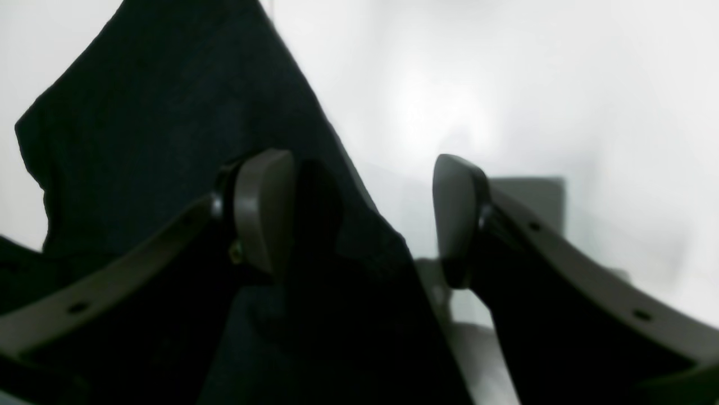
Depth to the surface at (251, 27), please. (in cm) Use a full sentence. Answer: The z-distance from the camera to the surface at (251, 27) is 15.2 centimetres.
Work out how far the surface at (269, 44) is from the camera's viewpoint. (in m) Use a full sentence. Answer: The camera sees the surface at (269, 44) at a depth of 0.149 metres.
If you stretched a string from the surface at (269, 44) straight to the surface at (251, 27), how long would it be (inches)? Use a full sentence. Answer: Going straight from the surface at (269, 44) to the surface at (251, 27) covers 0.6 inches.
